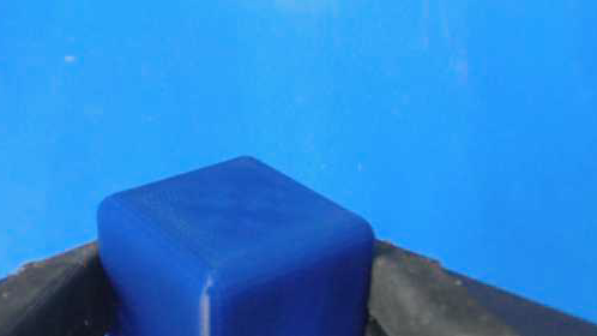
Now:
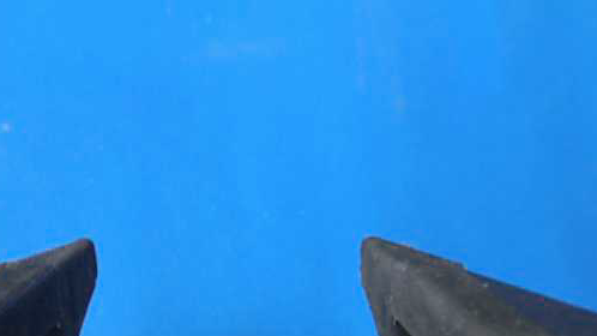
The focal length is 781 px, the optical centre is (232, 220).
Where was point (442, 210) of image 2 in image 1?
[502, 184]
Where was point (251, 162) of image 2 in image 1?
[312, 120]
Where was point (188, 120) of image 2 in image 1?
[252, 73]
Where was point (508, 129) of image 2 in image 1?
[573, 108]
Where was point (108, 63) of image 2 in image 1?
[174, 8]
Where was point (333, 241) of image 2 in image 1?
[390, 206]
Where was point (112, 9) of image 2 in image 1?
out of view
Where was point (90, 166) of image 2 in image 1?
[150, 110]
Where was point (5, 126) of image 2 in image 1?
[66, 63]
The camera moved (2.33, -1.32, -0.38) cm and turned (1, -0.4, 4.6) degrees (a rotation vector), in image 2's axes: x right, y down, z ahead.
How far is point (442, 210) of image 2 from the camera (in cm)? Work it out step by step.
Same point in image 1: (502, 184)
Lens distortion: small
Corrected for the turn = (502, 184) rotated by (-1, 0.4, -4.6) degrees = (505, 176)
Parallax in x = 505 − 442 = 63 px
Pixels from centre = 505 − 232 = 273 px
Depth = (focal length × move right − pixels from centre × move ahead) / parallax = (781 × 2.33 − 273 × (-0.38)) / 63 = (1819.73 − (-103.74)) / 63 = 1923.47 / 63 = 30.5 cm
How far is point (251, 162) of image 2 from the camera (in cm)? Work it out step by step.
Same point in image 1: (312, 120)
Lens distortion: small
Corrected for the turn = (312, 120) rotated by (-1, 0.4, -4.6) degrees = (310, 127)
Parallax in x = 310 − 251 = 59 px
Pixels from centre = 310 − 232 = 78 px
Depth = (focal length × move right − pixels from centre × move ahead) / parallax = (781 × 2.33 − 78 × (-0.38)) / 59 = (1819.73 − (-29.64)) / 59 = 1849.37 / 59 = 31.3 cm
